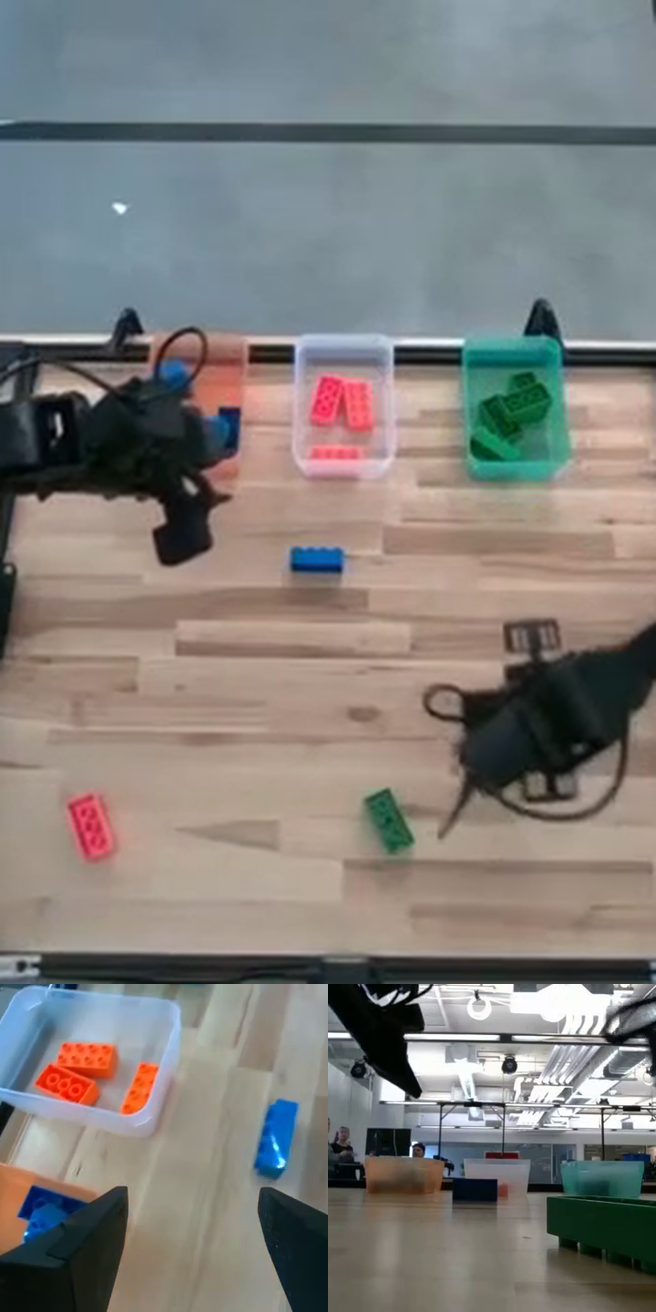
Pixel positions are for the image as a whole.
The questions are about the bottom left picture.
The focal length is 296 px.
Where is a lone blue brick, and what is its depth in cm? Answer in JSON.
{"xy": [276, 1138], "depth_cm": 25.3}
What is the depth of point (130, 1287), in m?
0.261
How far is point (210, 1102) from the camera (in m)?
0.309
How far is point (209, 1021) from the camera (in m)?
0.346
